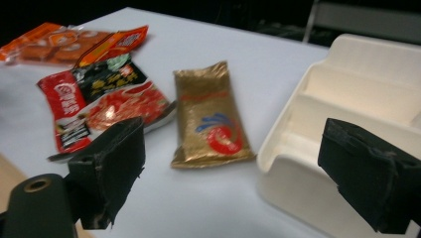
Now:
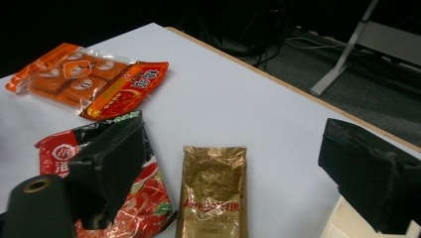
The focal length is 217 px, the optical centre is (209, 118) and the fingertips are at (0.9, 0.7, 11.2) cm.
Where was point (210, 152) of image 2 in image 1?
[196, 73]
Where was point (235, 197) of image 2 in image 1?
[224, 90]
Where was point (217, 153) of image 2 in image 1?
[203, 72]
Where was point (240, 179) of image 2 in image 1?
[225, 81]
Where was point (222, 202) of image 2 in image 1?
[213, 93]
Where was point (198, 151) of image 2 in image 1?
[186, 74]
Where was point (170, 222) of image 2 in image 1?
[171, 109]
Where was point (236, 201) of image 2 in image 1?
[225, 91]
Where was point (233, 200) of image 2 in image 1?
[222, 91]
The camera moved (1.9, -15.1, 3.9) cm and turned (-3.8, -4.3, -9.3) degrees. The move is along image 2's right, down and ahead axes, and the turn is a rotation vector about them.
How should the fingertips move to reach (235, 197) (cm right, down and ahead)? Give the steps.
In image 1: (224, 90)
Lens distortion: small
Without the rotation = (224, 90) rotated by (3.8, 4.3, 9.3) degrees = (246, 79)
Shift in y = 79 − 197 = -118 px
Pixels from centre = 79 − 118 = -39 px
Depth = (focal length × move down − pixels from centre × move ahead) / shift = (217 × (-15.1) − (-39) × 3.9) / (-118) = (-3276.7 − (-152.1)) / (-118) = -3124.6 / (-118) = 26.5 cm
Right of the camera ≈ 3.2 cm
Down from the camera ≈ 9.8 cm
Offset = (right, down, depth) − fingertips = (3.2, 9.8, 26.5) − (0.9, 0.7, 11.2) = (2.3, 9.1, 15.3) cm
If I closed now, would that point be between the fingertips? no
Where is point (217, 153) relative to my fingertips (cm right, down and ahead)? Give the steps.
In image 1: (203, 72)
Lens distortion: small
Without the rotation = (203, 72) rotated by (3.8, 4.3, 9.3) degrees = (228, 58)
Shift in y = 58 − 153 = -95 px
Pixels from centre = 58 − 118 = -60 px
Depth = (focal length × move down − pixels from centre × move ahead) / shift = (217 × (-15.1) − (-60) × 3.9) / (-95) = (-3276.7 − (-234)) / (-95) = -3042.7 / (-95) = 32.0 cm
Right of the camera = (x − centre x) × depth / focal length = (217 − 209) × 32.0 / 217 = 1.2 cm
Down from the camera = (y − centre y) × depth / focal length = (153 − 118) × 32.0 / 217 = 5.2 cm
Offset = (right, down, depth) − fingertips = (1.2, 5.2, 32.0) − (0.9, 0.7, 11.2) = (0.3, 4.5, 20.8) cm
If I closed now, would that point be between the fingertips? no
